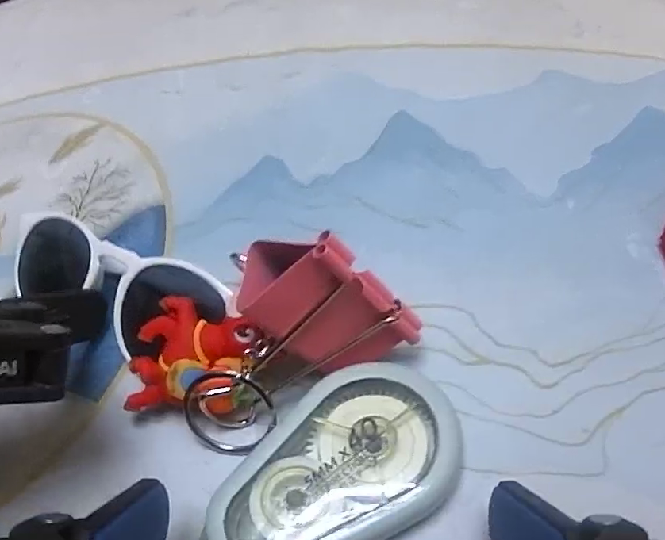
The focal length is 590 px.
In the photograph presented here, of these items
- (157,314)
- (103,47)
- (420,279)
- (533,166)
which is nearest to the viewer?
(157,314)

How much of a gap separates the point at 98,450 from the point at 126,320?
4.6 cm

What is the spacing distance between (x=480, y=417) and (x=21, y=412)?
0.167 metres

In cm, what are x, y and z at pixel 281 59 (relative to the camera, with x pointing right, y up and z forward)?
(-2.8, 11.9, 31.8)

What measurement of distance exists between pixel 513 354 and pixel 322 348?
0.224ft

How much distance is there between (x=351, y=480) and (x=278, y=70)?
9.01 inches

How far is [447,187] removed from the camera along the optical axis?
0.811ft

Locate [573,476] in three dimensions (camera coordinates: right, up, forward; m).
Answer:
(0.077, -0.063, 0.168)

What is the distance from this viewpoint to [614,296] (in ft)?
0.682

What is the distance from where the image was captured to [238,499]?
0.159 metres

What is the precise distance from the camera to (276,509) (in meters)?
0.157

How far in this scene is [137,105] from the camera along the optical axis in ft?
1.006

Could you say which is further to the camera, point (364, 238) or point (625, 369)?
point (364, 238)

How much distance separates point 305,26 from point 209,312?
222 millimetres

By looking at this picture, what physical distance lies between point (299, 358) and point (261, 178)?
0.105 meters

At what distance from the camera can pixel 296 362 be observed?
18.1 centimetres

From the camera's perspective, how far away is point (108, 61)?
0.342m

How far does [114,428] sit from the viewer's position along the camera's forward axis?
19.1 cm

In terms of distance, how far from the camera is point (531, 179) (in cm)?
24.7

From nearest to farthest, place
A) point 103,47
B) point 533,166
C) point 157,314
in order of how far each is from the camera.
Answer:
point 157,314, point 533,166, point 103,47

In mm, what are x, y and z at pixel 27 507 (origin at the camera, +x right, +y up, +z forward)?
(-107, -79, 174)

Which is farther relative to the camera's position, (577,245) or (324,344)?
(577,245)
